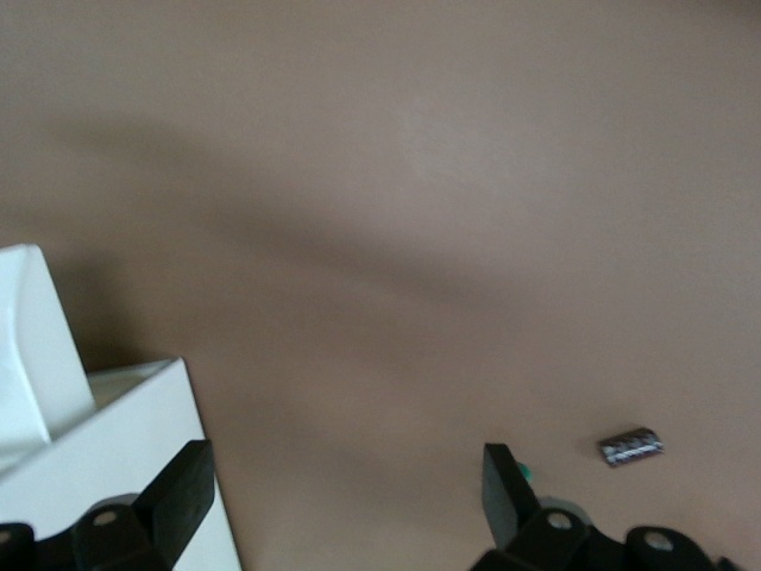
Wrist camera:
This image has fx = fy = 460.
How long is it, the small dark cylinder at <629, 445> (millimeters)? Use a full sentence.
The true length of the small dark cylinder at <629, 445>, not its pixel size, is 69 millimeters.
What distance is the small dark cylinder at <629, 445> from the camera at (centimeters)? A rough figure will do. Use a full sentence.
The range from the camera to the small dark cylinder at <629, 445> is 54 centimeters.
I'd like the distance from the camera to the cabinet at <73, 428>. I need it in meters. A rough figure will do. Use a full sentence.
The distance between the lens and the cabinet at <73, 428> is 0.40 meters.
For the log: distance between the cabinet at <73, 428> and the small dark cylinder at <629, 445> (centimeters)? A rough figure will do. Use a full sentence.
The estimated distance from the small dark cylinder at <629, 445> to the cabinet at <73, 428> is 58 centimeters.
